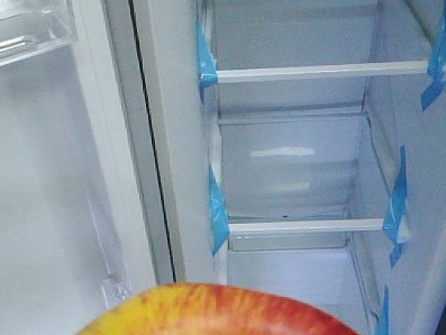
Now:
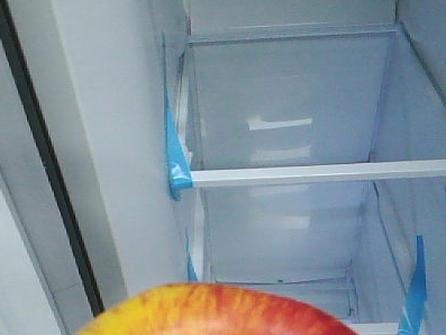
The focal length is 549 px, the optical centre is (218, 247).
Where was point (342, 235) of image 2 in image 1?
[340, 171]
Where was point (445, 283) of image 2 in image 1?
[420, 176]
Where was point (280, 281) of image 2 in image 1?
[285, 216]
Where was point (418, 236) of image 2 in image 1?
[401, 147]
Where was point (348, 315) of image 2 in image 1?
[345, 243]
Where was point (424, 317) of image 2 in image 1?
[404, 213]
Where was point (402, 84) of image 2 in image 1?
[391, 25]
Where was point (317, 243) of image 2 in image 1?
[318, 179]
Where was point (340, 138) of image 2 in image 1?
[339, 80]
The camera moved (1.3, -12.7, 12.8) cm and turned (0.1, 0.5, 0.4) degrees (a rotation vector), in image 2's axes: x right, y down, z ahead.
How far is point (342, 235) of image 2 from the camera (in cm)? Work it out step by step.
Match in image 1: (340, 171)
Lens distortion: small
Corrected for the turn = (340, 171) rotated by (-0.1, -0.5, -0.4) degrees = (334, 171)
Shift in y = 171 - 235 = -64 px
Pixels from centre = 171 - 247 = -76 px
Depth = (focal length × move down - pixels from centre × move ahead) / shift = (549 × (-12.7) - (-76) × 12.8) / (-64) = (-6972.3 - (-972.8)) / (-64) = -5999.5 / (-64) = 93.7 cm
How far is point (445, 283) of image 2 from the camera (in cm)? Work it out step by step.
Match in image 1: (420, 176)
Lens distortion: small
Corrected for the turn = (420, 176) rotated by (-0.1, -0.5, -0.4) degrees = (414, 176)
Shift in y = 176 - 283 = -107 px
Pixels from centre = 176 - 247 = -71 px
Depth = (focal length × move down - pixels from centre × move ahead) / shift = (549 × (-12.7) - (-71) × 12.8) / (-107) = (-6972.3 - (-908.8)) / (-107) = -6063.5 / (-107) = 56.7 cm
